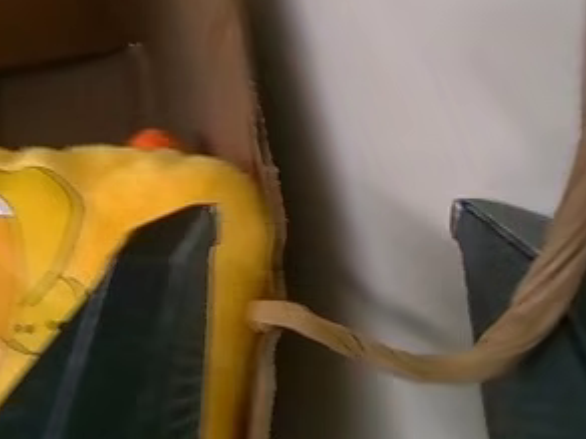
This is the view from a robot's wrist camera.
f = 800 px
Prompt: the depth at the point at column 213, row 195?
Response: 13.3 centimeters

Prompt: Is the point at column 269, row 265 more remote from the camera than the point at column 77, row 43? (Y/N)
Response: N

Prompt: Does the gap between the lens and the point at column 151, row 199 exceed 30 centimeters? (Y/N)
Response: N

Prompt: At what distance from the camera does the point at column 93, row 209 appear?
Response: 14.8 centimeters

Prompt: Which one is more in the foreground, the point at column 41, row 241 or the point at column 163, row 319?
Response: the point at column 163, row 319

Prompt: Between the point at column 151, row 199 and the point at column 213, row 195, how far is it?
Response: 1.2 centimeters

